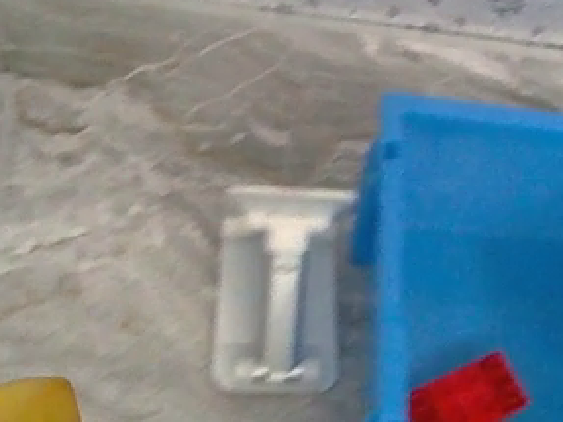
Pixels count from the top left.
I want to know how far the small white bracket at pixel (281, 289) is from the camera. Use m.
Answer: 0.39 metres
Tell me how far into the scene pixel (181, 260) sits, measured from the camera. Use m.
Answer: 0.46 metres
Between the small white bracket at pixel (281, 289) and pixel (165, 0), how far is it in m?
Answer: 0.28 metres
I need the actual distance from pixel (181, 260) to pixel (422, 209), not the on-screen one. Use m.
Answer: 0.14 metres
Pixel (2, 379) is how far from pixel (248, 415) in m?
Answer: 0.13 metres
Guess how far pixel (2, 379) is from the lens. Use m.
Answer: 0.42 metres
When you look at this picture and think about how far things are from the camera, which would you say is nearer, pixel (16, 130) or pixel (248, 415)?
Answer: pixel (248, 415)
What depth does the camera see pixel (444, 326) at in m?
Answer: 0.45 metres
